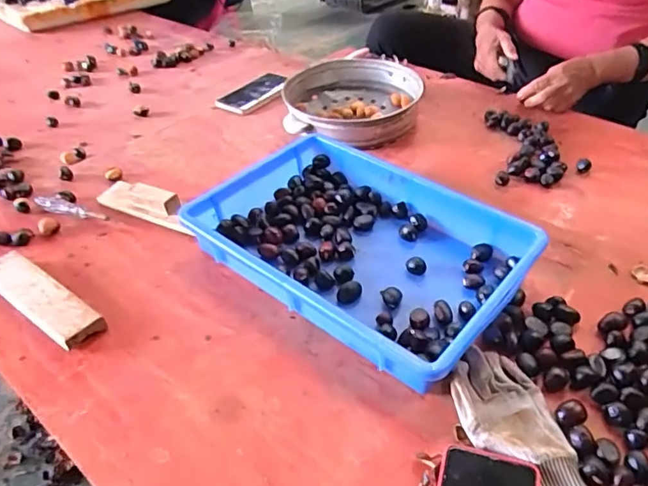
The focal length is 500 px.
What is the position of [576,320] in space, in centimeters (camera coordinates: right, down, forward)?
(27.3, 8.4, 52.2)

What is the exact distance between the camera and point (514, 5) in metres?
1.168

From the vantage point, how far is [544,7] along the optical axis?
3.557 ft

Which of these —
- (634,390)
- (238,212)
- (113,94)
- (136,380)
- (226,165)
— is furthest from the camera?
(113,94)

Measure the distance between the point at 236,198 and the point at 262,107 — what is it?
38.5cm

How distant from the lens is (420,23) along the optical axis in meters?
1.260

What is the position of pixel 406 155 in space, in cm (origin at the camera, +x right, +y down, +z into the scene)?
(13.8, -14.5, 82.6)

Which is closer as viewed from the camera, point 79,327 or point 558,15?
point 79,327

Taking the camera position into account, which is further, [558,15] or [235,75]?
[235,75]

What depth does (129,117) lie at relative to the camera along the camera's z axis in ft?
3.536

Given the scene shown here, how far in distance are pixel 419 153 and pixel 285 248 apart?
1.084 feet

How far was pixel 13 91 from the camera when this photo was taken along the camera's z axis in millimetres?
1217

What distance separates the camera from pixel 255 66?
1267 mm

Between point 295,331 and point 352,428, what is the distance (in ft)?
0.425

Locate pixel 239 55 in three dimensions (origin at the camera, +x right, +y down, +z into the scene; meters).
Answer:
(-0.222, -0.498, 1.361)

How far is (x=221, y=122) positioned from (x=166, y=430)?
657 mm

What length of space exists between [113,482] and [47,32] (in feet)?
5.113

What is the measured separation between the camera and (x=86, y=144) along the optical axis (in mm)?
972

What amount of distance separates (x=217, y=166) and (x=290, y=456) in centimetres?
52.7

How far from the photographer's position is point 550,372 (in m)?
0.461

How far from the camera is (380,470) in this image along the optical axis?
0.419 meters

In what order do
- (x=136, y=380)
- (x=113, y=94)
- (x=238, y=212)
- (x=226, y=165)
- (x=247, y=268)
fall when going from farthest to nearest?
1. (x=113, y=94)
2. (x=226, y=165)
3. (x=238, y=212)
4. (x=247, y=268)
5. (x=136, y=380)

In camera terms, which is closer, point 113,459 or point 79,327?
point 113,459
